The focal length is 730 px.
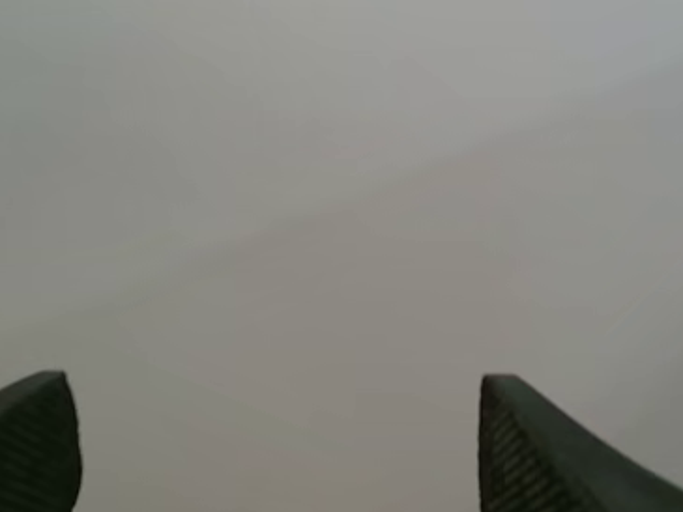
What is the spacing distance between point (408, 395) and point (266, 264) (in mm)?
126

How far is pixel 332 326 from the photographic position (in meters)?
0.42

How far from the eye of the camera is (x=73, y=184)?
0.37 m

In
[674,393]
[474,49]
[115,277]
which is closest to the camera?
[474,49]

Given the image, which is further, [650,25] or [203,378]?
[203,378]

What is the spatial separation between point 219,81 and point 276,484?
0.27m

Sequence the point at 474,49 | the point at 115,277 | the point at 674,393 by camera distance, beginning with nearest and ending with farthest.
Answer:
the point at 474,49 < the point at 115,277 < the point at 674,393

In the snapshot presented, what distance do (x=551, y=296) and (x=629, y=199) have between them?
7.1cm

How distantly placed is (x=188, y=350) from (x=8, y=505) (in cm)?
32.8

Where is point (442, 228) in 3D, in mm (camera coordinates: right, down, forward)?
(55, -15, 396)

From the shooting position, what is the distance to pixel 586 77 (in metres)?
0.36

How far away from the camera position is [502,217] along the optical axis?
396 millimetres

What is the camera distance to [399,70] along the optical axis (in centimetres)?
35.2

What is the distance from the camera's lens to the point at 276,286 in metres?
0.41

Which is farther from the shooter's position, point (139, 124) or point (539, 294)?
point (539, 294)

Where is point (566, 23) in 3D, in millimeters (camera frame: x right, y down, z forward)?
(111, -115, 347)

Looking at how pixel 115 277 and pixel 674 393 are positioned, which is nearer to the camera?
pixel 115 277

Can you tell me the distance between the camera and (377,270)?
1.329ft

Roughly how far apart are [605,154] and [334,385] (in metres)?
0.21

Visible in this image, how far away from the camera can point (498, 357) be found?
0.44 meters

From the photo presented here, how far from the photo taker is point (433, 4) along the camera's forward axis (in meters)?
0.34

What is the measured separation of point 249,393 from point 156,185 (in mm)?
142

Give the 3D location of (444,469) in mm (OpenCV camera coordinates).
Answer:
(68, 140, 484)
